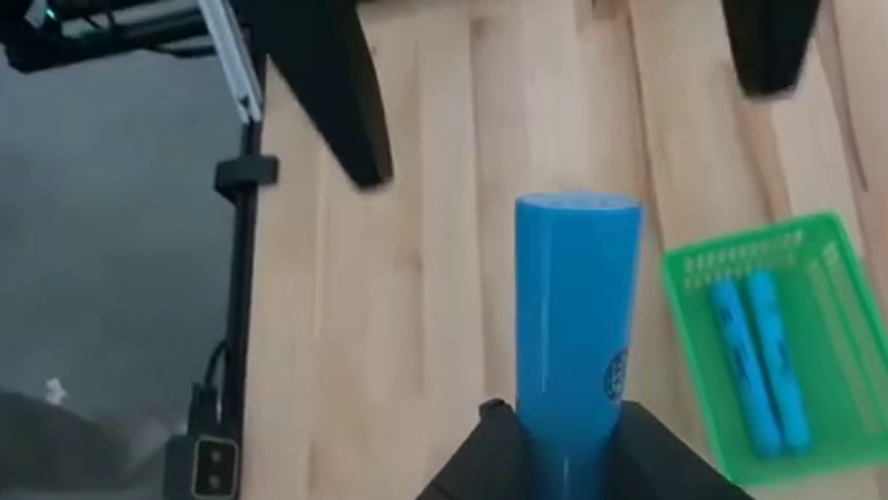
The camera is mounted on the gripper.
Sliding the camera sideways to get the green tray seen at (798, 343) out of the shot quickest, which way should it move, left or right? left
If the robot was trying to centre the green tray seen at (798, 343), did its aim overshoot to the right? no
